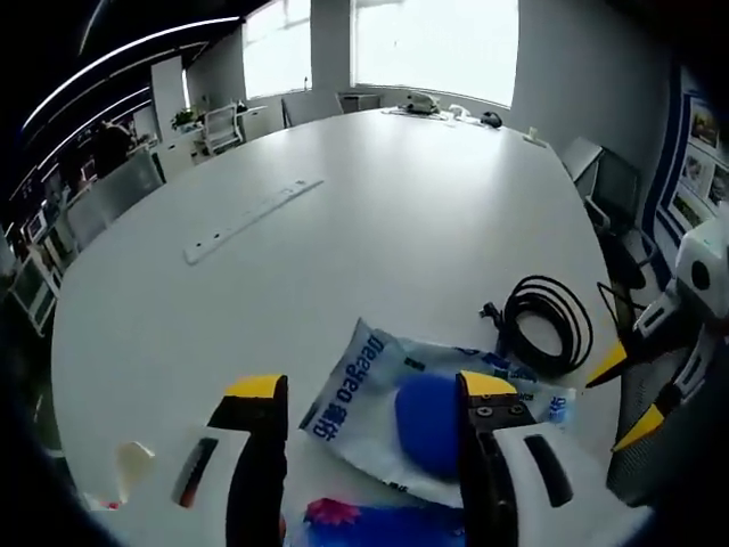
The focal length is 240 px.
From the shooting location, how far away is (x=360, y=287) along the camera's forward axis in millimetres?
252

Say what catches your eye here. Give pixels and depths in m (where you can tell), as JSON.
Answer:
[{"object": "coiled black cable", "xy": [549, 321]}, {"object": "white table", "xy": [376, 205], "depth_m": 0.372}, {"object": "clear plastic pouch", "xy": [393, 381]}, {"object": "blue tissue pack", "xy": [376, 530]}]

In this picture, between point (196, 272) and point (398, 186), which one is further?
point (398, 186)

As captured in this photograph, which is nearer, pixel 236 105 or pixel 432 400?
pixel 432 400

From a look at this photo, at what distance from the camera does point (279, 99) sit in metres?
2.72

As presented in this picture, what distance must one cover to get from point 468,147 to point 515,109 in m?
1.60

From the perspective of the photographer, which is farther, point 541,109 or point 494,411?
point 541,109

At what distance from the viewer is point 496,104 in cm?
157.5

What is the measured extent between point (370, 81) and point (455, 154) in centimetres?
232.2

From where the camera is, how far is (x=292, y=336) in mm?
208

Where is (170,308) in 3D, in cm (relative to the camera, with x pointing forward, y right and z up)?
(22.0, -25.3, -4.6)

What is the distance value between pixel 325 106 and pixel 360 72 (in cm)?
144.6

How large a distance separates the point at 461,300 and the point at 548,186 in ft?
1.83

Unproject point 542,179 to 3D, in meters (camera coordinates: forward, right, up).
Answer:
(0.548, 0.511, 0.276)

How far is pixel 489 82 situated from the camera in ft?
4.87

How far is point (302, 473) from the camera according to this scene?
119mm

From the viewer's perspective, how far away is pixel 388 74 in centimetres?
192.6

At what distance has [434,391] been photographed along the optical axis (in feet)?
0.54
